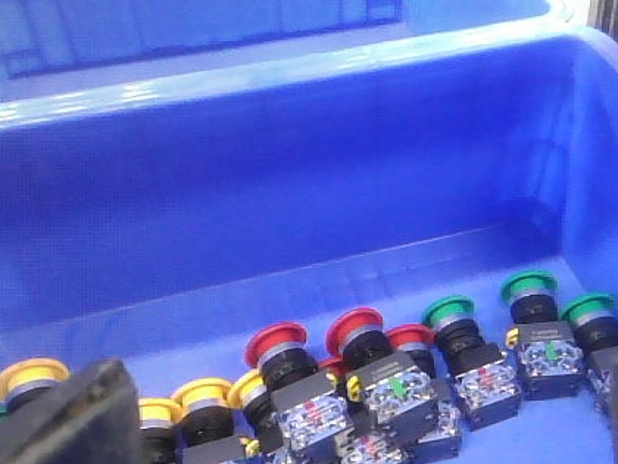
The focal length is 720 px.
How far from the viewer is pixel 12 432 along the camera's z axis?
0.078 metres

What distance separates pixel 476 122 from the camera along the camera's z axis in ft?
1.518

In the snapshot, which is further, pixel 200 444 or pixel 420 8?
pixel 420 8

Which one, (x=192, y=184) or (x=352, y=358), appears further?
(x=192, y=184)

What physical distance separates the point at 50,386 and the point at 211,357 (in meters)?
0.107

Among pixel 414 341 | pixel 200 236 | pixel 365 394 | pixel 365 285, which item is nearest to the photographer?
pixel 365 394

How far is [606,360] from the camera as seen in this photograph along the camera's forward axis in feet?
1.357

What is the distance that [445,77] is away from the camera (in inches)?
16.96

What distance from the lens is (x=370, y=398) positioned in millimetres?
381

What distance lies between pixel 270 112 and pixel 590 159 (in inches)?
8.06

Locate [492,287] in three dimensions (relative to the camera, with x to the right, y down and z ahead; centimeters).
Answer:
(12.8, 3.9, 49.6)

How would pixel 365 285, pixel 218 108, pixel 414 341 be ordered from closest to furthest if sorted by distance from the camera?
pixel 218 108 < pixel 414 341 < pixel 365 285

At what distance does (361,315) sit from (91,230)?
0.558 feet

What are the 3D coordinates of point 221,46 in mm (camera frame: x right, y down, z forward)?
(-87, -185, 735)

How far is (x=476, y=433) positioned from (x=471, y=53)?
0.225 meters

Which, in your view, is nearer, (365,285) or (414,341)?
(414,341)

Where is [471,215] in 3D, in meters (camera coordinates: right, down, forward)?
(0.120, -0.012, 0.523)

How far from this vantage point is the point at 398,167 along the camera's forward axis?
1.550 ft

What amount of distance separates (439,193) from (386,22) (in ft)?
1.046

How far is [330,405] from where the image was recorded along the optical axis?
379 millimetres

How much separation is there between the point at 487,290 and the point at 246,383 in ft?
0.600

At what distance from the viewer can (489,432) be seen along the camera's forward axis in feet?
1.373

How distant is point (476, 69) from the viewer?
0.433m
